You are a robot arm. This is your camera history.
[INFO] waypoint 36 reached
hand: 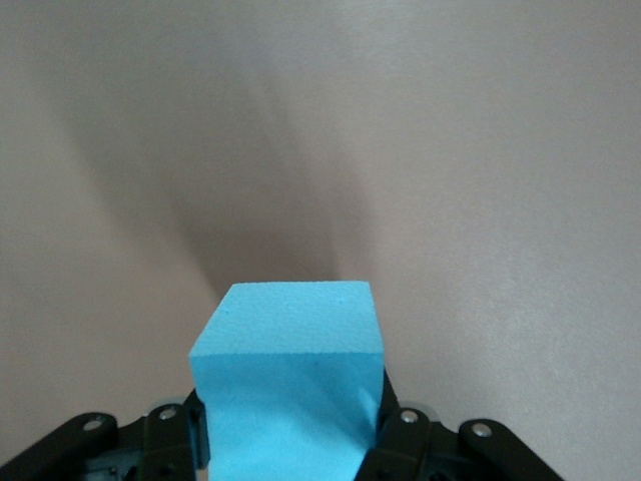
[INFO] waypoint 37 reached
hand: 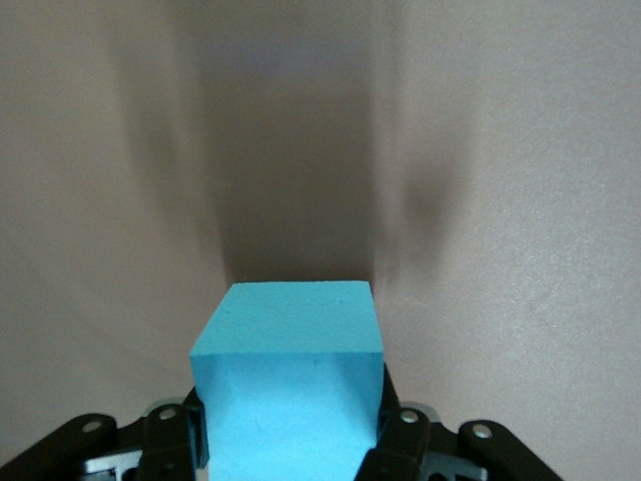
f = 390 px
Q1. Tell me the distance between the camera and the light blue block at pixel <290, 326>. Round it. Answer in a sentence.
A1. The z-distance from the camera to the light blue block at pixel <290, 326> is 13 cm.

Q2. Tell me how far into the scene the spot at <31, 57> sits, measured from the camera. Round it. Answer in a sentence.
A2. The spot at <31, 57> has a depth from the camera of 18 cm.

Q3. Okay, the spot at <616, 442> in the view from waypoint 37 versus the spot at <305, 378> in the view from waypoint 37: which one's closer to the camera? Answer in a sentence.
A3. Comparing the spot at <616, 442> in the view from waypoint 37 and the spot at <305, 378> in the view from waypoint 37, the smaller distance from the camera belongs to the spot at <305, 378> in the view from waypoint 37.

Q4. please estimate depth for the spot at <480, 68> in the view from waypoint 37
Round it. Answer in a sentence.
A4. Relative to the camera, the spot at <480, 68> in the view from waypoint 37 sits at a depth of 13 cm.

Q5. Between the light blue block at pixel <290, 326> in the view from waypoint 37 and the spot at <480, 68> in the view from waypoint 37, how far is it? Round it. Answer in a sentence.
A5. From the spot at <480, 68> in the view from waypoint 37 to the light blue block at pixel <290, 326> in the view from waypoint 37 it is 11 cm.

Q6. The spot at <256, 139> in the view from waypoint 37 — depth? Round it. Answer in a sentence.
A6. The range from the camera to the spot at <256, 139> in the view from waypoint 37 is 16 cm.

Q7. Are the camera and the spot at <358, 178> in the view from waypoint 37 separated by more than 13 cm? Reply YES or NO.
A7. YES.

